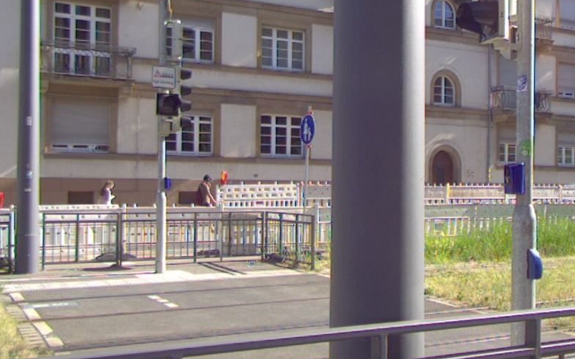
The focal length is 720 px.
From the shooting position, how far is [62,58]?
76.2ft

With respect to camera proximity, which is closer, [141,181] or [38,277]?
[38,277]

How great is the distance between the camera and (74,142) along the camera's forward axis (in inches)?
957

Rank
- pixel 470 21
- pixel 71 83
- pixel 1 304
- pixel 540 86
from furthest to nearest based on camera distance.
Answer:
pixel 540 86
pixel 71 83
pixel 1 304
pixel 470 21

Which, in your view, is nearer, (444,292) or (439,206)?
(444,292)

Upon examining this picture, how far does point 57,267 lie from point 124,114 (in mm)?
13112

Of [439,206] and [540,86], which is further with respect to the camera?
[540,86]

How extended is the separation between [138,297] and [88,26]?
17.0 m

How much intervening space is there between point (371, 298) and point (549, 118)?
2687 centimetres

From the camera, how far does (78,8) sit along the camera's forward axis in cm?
2435

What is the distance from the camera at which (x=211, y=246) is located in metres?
16.1

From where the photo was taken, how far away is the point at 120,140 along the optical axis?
80.9 feet

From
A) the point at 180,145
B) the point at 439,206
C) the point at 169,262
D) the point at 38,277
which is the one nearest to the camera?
the point at 38,277

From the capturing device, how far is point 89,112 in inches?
963

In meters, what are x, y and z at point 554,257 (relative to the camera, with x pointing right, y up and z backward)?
(5.44, -1.51, -14.24)

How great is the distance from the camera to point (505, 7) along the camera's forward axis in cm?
490

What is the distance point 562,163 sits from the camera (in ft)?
109

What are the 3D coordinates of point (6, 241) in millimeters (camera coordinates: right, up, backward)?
(-5412, -1152, -14452)

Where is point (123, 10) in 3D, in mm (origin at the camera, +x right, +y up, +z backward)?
(-5470, 5437, -24678)

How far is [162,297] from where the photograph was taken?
931 centimetres

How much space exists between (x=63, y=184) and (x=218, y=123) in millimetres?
5620

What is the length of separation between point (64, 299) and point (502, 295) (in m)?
5.64

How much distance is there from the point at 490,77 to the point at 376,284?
2306cm
